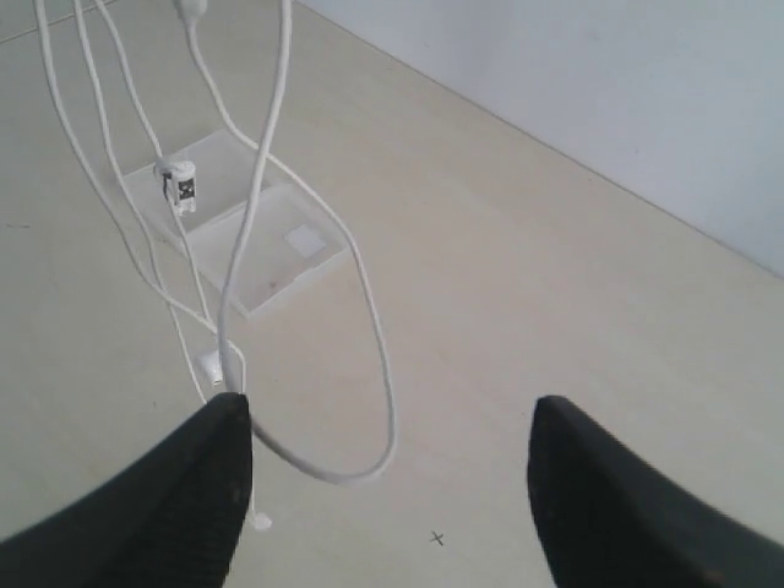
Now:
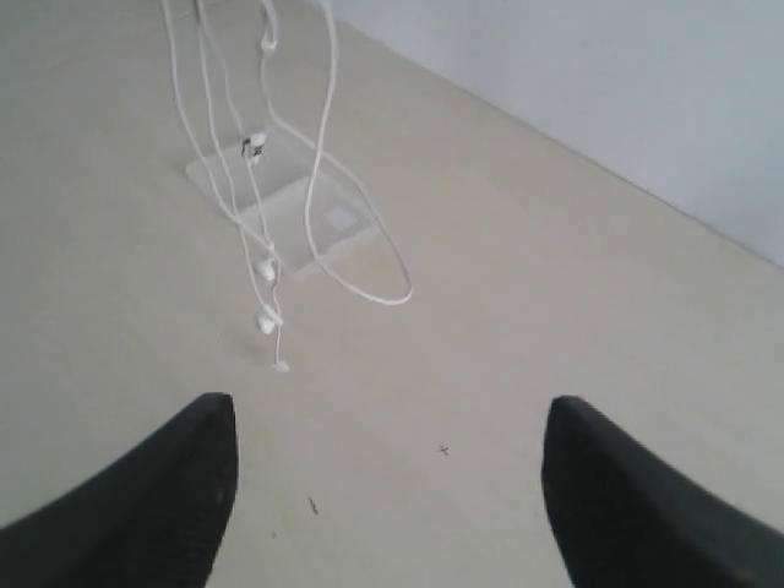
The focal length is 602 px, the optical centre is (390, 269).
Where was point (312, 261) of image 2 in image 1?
[271, 296]
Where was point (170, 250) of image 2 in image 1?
[96, 286]
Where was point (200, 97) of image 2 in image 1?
[136, 98]
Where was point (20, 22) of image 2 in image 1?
out of view
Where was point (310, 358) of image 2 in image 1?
[271, 421]
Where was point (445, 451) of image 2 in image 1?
[439, 539]
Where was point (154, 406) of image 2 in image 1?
[71, 494]
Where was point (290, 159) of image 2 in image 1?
[245, 171]
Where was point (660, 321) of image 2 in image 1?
[683, 359]
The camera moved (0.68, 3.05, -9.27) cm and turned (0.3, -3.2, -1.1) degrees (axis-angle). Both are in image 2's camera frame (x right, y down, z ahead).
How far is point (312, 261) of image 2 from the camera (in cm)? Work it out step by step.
Same point in image 1: (271, 296)
Lens distortion: small
Without the rotation = (271, 296) rotated by (-0.3, 3.2, 1.1) degrees = (305, 297)
Disparity in y = 297 - 261 = 36 px
Pixels from centre = 297 - 269 = 28 px
Depth = (focal length * move down - pixels from centre * move ahead) / disparity = (602 * 3.05 - 28 * (-9.27)) / 36 = (1836.1 - (-259.56)) / 36 = 2095.66 / 36 = 58.2 cm
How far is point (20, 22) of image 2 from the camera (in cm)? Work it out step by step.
Same point in image 1: out of view, so can't triangulate
Estimated depth: about 82.6 cm
